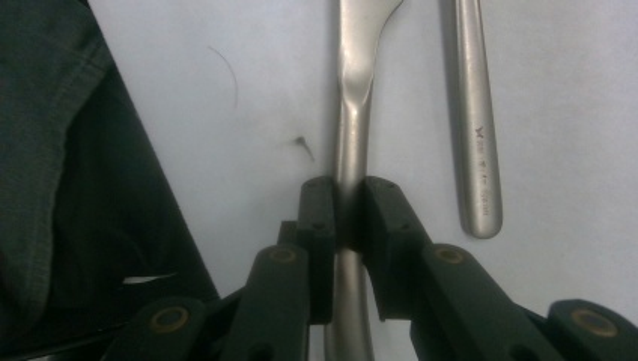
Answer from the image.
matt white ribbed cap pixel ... not in view
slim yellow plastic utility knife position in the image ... can't see any slim yellow plastic utility knife
est. distance the knife at (354, 151) to point (23, 166) ... 0.159 m
